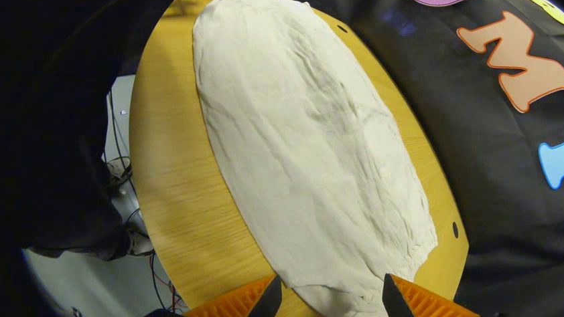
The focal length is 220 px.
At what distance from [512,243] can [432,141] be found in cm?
55.7

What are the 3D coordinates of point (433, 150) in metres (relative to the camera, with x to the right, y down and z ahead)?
(0.528, -0.050, 0.624)

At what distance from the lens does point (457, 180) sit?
561 mm

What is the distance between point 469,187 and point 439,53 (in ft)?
1.821

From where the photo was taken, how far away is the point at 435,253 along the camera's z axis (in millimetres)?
321

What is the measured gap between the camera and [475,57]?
1.347 ft

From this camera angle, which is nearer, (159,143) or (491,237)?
(159,143)

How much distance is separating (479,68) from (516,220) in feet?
2.029

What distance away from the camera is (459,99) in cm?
51.7

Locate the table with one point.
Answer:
(185,196)

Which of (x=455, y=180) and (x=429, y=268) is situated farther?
(x=455, y=180)

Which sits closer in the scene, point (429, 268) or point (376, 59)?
point (429, 268)

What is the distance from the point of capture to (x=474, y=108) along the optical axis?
48.0cm

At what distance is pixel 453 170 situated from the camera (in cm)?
57.3

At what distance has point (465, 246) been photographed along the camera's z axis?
0.475 metres

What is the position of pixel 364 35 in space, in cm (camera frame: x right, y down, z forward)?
(28.4, -58.5, 69.0)

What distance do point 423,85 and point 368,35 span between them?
1.060 feet

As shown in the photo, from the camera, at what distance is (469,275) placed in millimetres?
461
